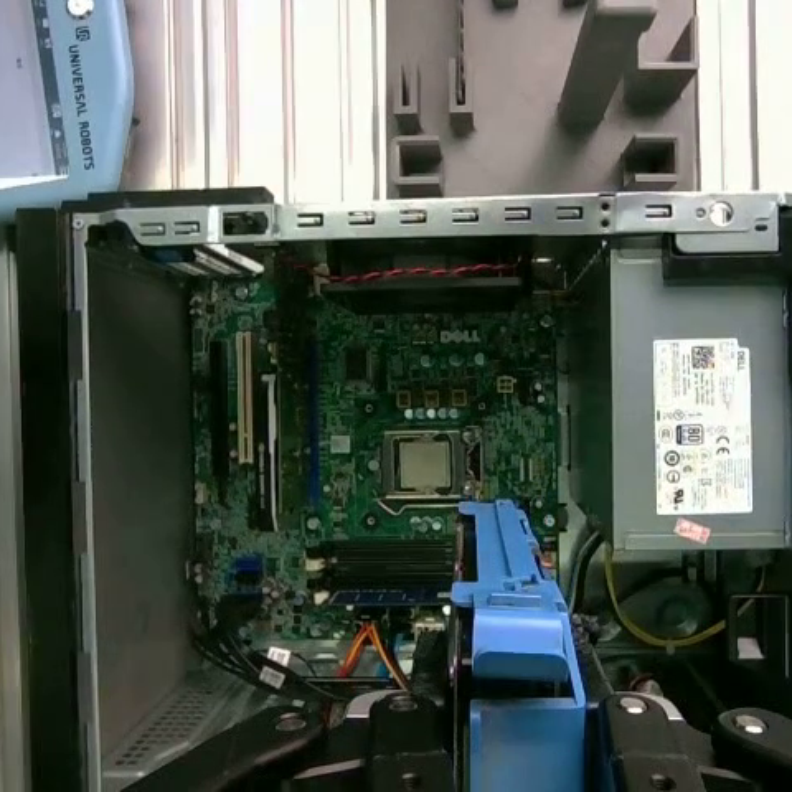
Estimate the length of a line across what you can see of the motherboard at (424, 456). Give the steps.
Physical size ≈ 24.3 cm
Opposite edges: (195, 459), (558, 455)
Size in pixels = √((558 − 195)² + (459 − 455)²) = 363 px
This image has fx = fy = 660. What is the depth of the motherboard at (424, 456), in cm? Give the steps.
Distance from the camera = focal length × physical size / size in pixels = 660 × 24.3 / 363 = 44.2 cm
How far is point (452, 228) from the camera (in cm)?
27.5
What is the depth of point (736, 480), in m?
0.288
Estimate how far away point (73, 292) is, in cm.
28.4
